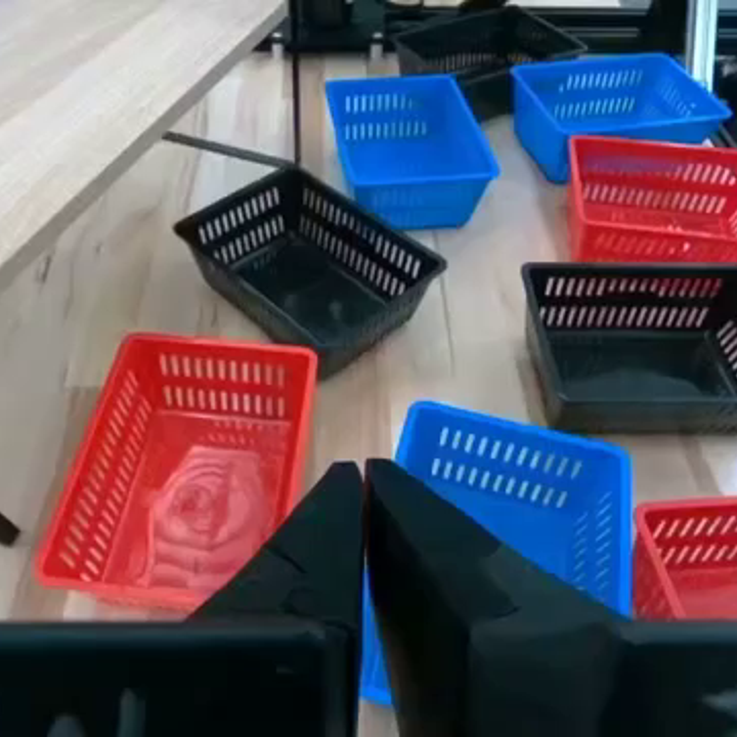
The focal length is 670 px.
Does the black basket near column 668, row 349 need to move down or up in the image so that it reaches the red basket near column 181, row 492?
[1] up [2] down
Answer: [2]
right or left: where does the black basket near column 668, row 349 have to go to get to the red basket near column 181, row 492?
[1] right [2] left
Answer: [2]
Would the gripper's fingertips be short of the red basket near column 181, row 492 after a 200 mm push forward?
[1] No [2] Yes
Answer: [2]
